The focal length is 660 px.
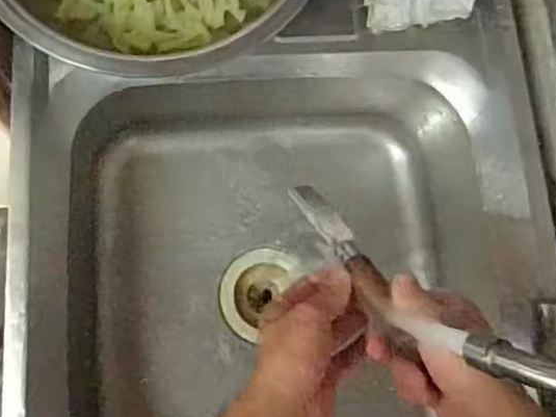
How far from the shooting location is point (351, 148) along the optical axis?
82.2cm

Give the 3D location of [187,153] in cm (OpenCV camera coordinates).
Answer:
(-11.1, -6.7, 80.1)

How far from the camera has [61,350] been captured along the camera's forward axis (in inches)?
23.77

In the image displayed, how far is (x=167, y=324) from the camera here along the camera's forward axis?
2.554ft

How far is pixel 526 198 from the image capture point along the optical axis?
67.0cm

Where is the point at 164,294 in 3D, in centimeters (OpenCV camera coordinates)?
(-13.4, 9.9, 78.4)

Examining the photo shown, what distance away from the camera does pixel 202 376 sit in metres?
0.771

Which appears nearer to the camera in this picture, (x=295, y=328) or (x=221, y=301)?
(x=295, y=328)

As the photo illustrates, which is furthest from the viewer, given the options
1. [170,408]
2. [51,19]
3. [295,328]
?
[170,408]

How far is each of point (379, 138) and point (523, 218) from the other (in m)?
0.204

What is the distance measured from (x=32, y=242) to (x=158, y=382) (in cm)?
24.6

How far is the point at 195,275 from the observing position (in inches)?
31.25

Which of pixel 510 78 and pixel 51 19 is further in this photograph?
pixel 510 78

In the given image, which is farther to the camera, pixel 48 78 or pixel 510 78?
pixel 510 78

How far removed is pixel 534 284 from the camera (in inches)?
26.12

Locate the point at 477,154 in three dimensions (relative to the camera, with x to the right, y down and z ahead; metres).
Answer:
(0.197, -0.057, 0.695)

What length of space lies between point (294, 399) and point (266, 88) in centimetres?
43.1

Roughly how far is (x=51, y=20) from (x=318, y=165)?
371 mm

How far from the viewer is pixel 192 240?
79.8cm

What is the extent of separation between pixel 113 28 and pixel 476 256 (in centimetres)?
42.5

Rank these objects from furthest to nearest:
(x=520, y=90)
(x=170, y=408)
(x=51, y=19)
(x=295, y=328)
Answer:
(x=170, y=408)
(x=520, y=90)
(x=51, y=19)
(x=295, y=328)

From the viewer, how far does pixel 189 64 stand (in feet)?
1.900

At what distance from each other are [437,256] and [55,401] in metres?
0.445
